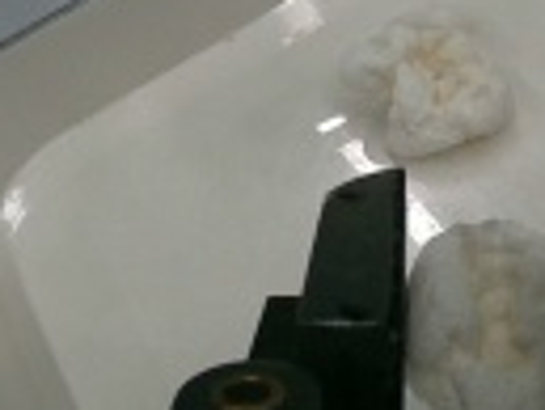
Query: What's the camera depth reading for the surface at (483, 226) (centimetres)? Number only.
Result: 9.3
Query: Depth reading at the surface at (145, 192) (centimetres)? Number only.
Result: 15.7
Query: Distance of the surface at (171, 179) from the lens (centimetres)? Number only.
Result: 15.7
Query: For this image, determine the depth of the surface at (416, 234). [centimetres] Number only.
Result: 13.8
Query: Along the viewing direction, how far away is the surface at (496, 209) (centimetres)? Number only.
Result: 13.7
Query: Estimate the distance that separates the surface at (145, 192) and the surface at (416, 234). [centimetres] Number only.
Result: 4.7
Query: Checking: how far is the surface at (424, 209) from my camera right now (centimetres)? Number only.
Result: 14.0
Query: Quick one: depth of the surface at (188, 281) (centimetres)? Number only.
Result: 14.6
